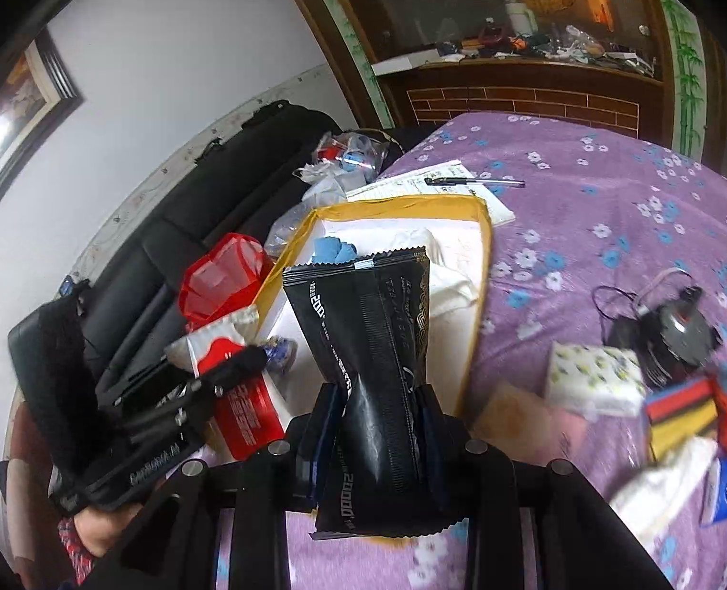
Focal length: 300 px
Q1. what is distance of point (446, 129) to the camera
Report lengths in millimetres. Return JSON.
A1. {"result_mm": 529}

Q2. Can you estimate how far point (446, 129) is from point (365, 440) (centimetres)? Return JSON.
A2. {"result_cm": 61.6}

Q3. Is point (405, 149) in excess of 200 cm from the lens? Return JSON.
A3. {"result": false}

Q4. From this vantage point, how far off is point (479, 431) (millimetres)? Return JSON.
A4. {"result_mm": 167}

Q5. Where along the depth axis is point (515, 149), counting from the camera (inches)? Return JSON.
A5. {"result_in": 16.0}

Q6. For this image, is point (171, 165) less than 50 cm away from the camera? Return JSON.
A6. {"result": false}

